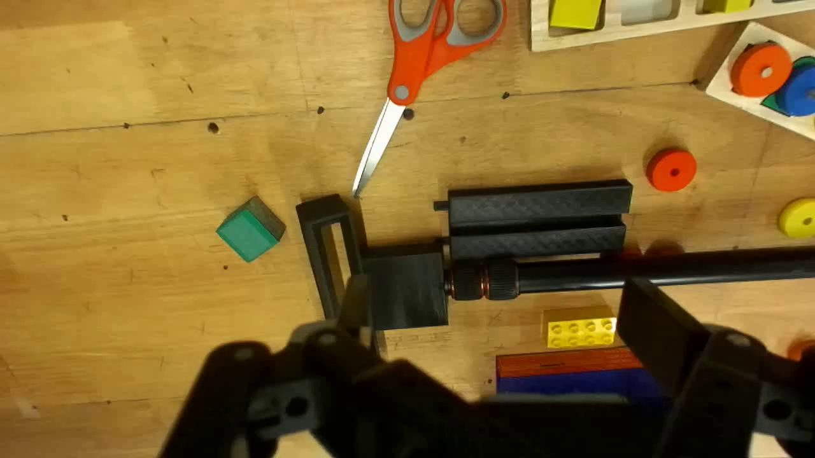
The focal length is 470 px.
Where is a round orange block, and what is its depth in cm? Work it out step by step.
Location: (672, 170)
Opposite edges: (661, 149), (681, 189)
Size in the image = √((681 - 661)² + (189 - 149)²) = 45 px
Actual size ≈ 3.9 cm
Depth = focal length · actual size / size in the image = 470 · 3.9 / 45 = 40.7 cm
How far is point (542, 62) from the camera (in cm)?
35.5
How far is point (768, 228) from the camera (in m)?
0.416
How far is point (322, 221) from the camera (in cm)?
38.7
